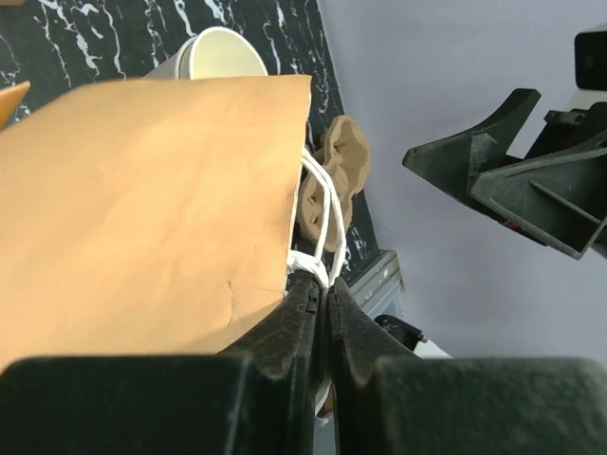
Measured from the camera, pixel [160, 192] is 5.9 inches away.
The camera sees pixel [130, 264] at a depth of 5.2 inches.
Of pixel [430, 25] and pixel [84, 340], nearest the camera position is pixel [84, 340].
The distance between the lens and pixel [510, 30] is 22.5 inches.
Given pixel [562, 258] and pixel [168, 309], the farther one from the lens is pixel [562, 258].
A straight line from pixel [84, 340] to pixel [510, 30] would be 26.0 inches long.
